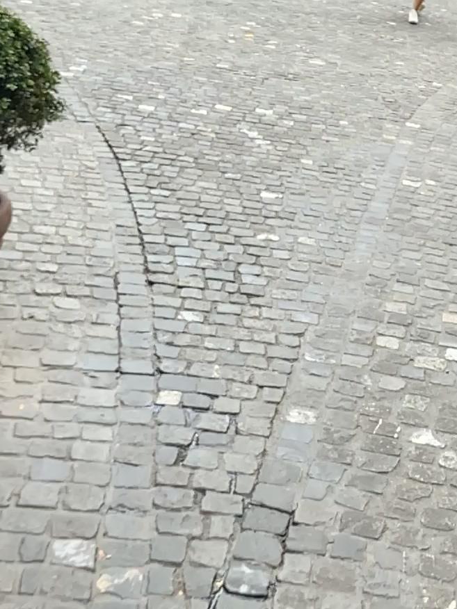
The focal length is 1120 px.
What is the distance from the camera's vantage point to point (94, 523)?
244cm

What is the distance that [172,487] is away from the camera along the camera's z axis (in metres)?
2.62

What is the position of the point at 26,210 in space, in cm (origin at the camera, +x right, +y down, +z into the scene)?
(-77, -36, 435)

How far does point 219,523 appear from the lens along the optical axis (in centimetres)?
250

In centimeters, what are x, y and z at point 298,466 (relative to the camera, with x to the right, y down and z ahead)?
(17, 40, 277)

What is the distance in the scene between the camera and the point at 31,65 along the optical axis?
263 cm

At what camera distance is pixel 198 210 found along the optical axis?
4646mm

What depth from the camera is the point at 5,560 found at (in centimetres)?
227

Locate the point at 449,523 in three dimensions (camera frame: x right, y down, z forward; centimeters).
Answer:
(51, 51, 259)

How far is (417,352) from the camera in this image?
354cm

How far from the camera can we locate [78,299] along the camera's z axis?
3.58 m

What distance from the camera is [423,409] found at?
10.3 ft
